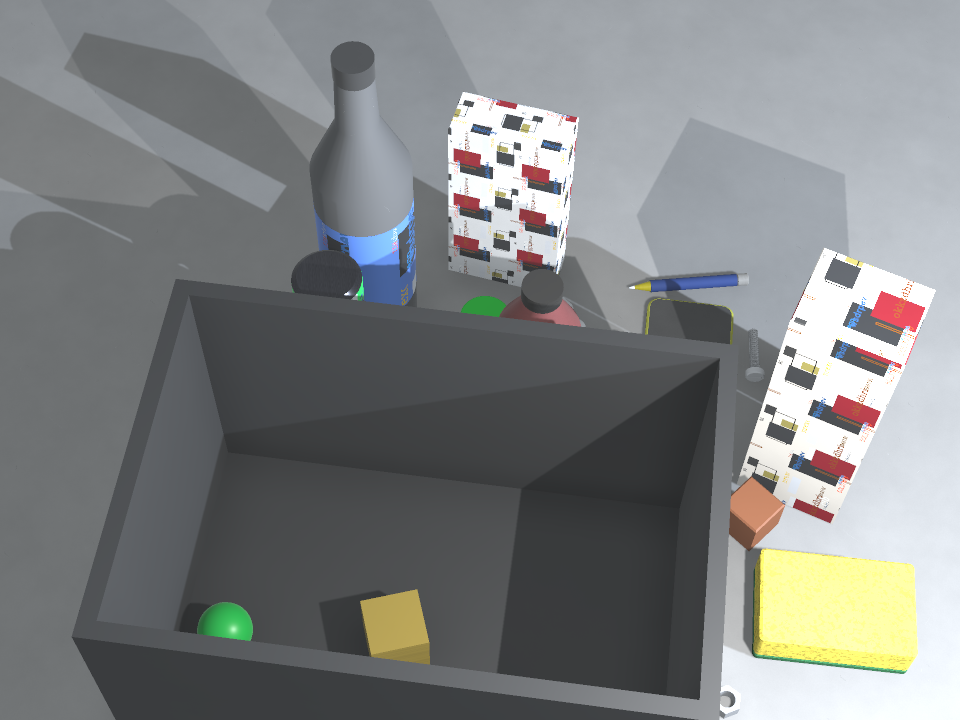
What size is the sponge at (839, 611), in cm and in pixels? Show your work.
Physical size: about 11.7 cm
Opposite edges: (753, 602), (916, 620)
Apparent size = sqrt((916 - 753)^2 + (620 - 602)^2) = 164 px
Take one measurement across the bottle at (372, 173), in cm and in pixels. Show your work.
Physical size: about 7.4 cm
Opposite edges: (310, 176), (412, 172)
Apparent size = sqrt((412 - 310)^2 + (176 - 172)^2) = 102 px
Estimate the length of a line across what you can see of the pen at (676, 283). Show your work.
Physical size: about 10.1 cm
Opposite edges: (629, 287), (748, 279)
Apparent size = sqrt((748 - 629)^2 + (287 - 279)^2) = 119 px
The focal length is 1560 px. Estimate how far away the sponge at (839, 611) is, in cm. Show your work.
Distance from the camera = focal length * physical size / apparent size = 1560 * 11.7 / 164 = 111.3 cm
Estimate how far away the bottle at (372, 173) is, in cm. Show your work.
Distance from the camera = focal length * physical size / apparent size = 1560 * 7.4 / 102 = 113.2 cm
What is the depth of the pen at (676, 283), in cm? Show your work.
Distance from the camera = focal length * physical size / apparent size = 1560 * 10.1 / 119 = 132.4 cm
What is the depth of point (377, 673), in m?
0.91
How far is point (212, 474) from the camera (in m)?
1.19
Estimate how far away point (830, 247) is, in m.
1.35
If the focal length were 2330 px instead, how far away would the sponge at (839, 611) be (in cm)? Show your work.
Distance from the camera = focal length * physical size / apparent size = 2330 * 11.7 / 164 = 166.2 cm
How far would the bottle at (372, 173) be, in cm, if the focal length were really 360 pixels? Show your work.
Distance from the camera = focal length * physical size / apparent size = 360 * 7.4 / 102 = 26.1 cm
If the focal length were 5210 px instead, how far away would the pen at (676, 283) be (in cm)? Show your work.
Distance from the camera = focal length * physical size / apparent size = 5210 * 10.1 / 119 = 442.2 cm
